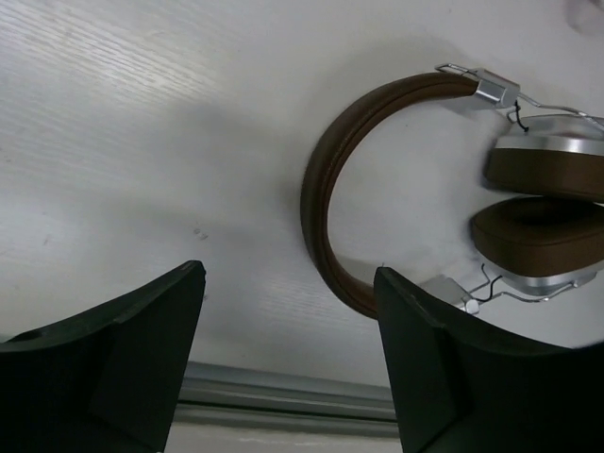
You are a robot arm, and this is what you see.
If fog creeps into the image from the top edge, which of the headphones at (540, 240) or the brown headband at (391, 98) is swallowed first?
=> the brown headband
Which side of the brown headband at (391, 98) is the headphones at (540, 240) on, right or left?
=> right
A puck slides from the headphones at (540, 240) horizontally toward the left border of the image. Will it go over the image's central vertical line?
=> yes
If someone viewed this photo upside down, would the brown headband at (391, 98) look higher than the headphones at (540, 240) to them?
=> no
